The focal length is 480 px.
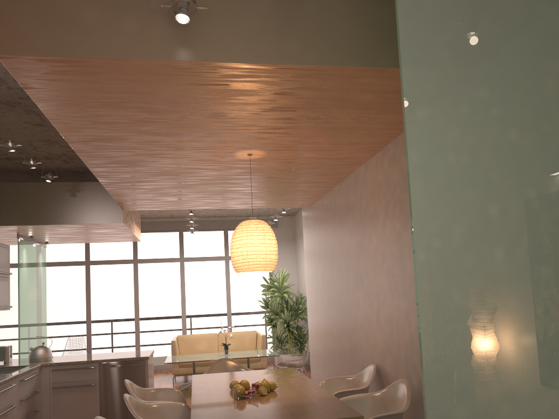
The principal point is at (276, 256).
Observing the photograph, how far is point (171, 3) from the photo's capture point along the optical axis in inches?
91.8

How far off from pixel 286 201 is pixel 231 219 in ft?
16.2

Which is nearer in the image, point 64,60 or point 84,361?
point 64,60

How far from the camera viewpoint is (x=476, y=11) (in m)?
1.60

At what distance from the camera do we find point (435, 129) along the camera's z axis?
60.7 inches

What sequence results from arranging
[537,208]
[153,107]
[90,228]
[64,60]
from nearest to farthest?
[537,208] → [64,60] → [153,107] → [90,228]

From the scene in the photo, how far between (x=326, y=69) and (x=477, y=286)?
165cm

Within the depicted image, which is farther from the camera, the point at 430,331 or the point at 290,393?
the point at 290,393

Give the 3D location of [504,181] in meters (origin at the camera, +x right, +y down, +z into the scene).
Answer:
(0.74, -0.24, 1.56)

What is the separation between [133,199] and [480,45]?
16.0 feet

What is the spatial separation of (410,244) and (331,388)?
70.6 inches

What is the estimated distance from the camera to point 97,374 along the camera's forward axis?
5629 millimetres

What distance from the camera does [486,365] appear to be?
4.92 feet

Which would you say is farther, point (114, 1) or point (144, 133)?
point (144, 133)

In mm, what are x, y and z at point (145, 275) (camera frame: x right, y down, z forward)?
(-2921, 437, 10783)

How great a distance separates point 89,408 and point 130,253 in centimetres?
561

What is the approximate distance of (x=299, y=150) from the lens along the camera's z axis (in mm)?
4157

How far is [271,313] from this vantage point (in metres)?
9.81

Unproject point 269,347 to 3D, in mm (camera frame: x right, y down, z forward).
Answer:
(-154, 2099, 11107)

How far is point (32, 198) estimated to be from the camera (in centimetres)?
635

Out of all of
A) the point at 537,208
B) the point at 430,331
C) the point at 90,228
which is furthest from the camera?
the point at 90,228

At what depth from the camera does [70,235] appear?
7.42 metres

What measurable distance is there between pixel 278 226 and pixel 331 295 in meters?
5.58
